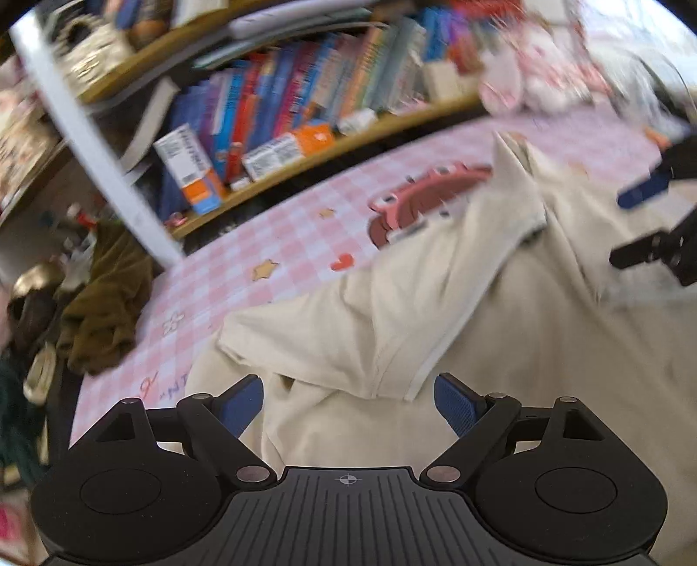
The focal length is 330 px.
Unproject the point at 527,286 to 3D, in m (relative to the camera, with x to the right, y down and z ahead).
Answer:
(0.136, -0.012, 0.225)

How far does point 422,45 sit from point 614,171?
0.40m

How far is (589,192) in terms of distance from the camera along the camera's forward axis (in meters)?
0.27

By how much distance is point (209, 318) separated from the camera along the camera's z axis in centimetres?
34.2

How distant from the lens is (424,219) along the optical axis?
0.33 m

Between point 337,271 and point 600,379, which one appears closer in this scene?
point 600,379

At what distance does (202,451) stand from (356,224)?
0.32 metres

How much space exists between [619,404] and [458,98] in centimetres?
53.2

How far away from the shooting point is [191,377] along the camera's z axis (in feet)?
0.90

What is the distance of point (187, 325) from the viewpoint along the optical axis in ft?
1.15

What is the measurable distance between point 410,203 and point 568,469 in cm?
33.8

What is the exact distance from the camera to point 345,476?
0.207 ft

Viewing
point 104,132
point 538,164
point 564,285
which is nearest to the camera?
point 564,285

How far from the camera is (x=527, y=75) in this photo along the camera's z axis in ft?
1.28

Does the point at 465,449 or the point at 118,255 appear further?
the point at 118,255

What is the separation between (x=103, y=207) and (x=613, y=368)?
2.749ft

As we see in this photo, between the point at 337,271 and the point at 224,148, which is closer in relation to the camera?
the point at 337,271

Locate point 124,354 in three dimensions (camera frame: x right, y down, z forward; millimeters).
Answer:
(-304, 72, 363)

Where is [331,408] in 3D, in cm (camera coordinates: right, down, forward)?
(-1.3, 7.4, 21.8)

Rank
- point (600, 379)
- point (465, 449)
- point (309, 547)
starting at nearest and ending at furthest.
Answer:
point (309, 547)
point (465, 449)
point (600, 379)

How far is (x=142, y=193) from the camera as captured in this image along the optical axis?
430 mm

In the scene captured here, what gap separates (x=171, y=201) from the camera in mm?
486

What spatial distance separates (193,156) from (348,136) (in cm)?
24.6
